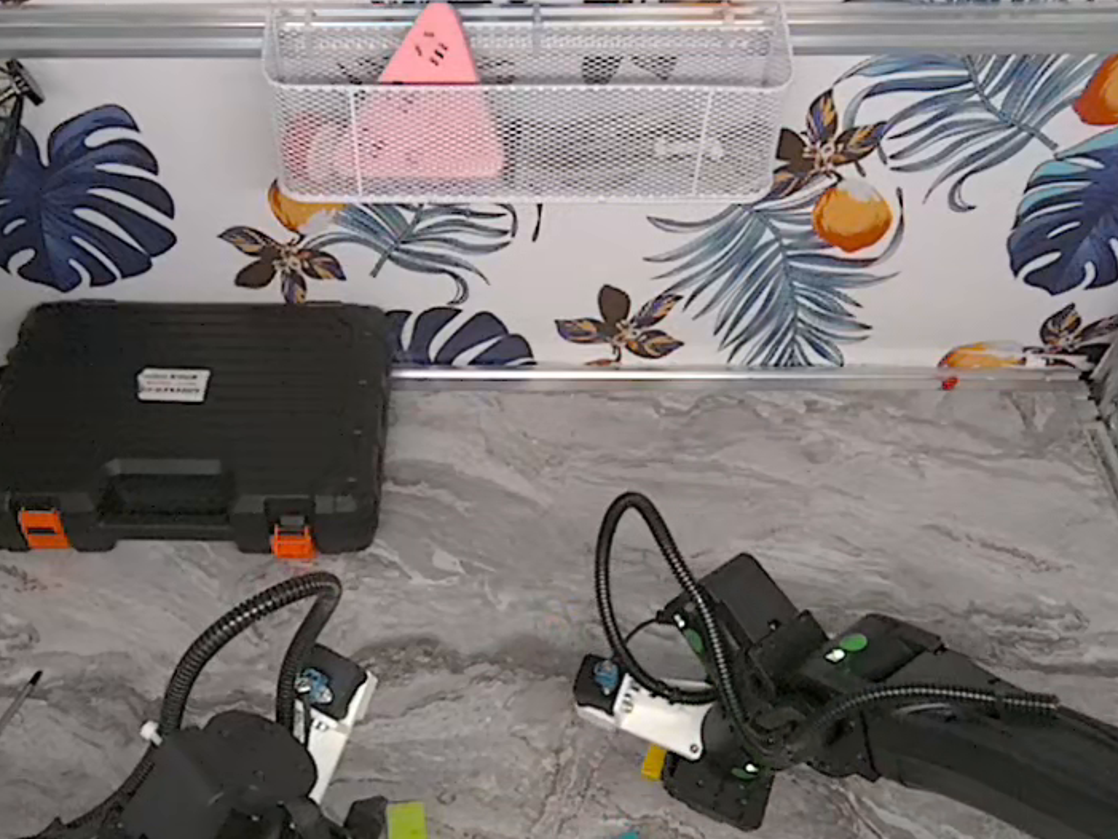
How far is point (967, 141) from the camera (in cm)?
105.9
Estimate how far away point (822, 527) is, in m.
1.118
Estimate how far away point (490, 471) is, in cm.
116.6
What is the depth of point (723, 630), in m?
0.710
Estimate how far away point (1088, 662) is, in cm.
103.1
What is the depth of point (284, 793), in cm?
52.2
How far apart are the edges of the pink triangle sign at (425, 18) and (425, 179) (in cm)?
11.9
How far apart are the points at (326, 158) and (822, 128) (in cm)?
44.4
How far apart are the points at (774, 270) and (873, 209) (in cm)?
10.8
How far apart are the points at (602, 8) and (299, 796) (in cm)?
69.7
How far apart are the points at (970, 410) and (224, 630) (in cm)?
95.9
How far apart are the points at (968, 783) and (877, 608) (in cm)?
50.2
